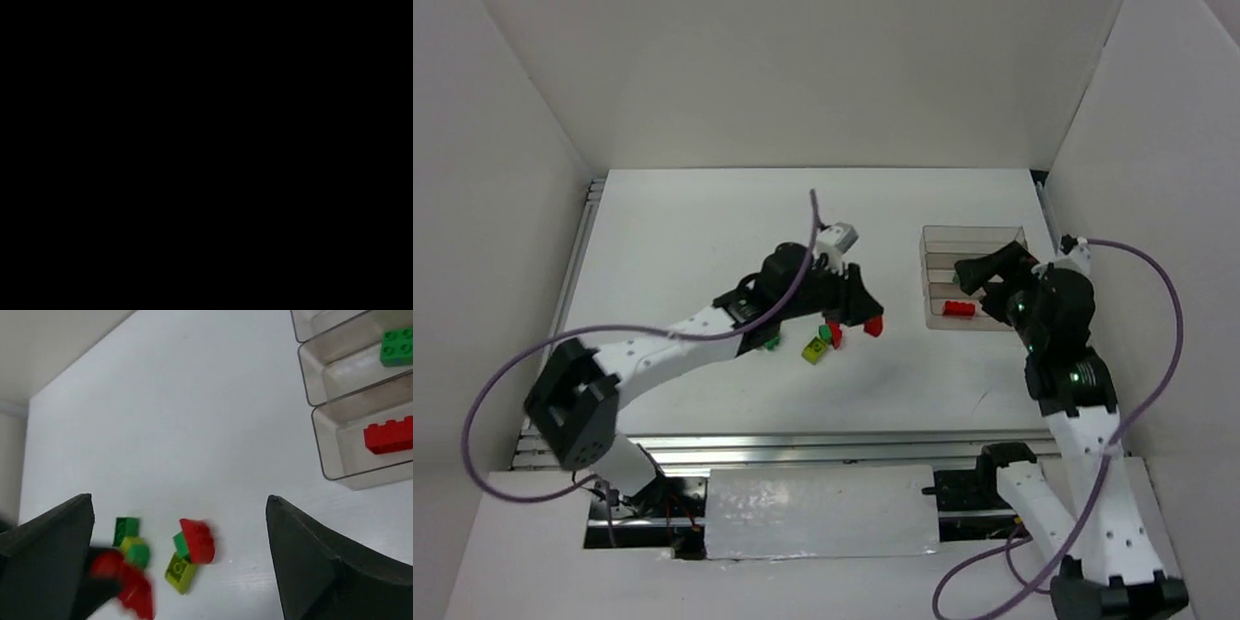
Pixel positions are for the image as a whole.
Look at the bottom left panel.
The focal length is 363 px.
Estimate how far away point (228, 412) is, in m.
0.509
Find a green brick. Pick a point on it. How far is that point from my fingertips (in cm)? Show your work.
Where the fingertips would meet: at (178, 503), depth ≈ 14.9 cm
Green brick: at (399, 345), depth ≈ 35.7 cm
Ahead = object depth - fingertip depth = 35.7 - 14.9 = 20.8 cm
Right of the fingertips ≈ 21.2 cm
Down from the fingertips ≈ -13.0 cm
Straight-line distance = sqrt(ahead^2 + right^2 + down^2) = sqrt(20.8^2 + 21.2^2 + (-13.0)^2) = 32.4 cm
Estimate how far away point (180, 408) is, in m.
0.578
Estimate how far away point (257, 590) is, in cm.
42.1
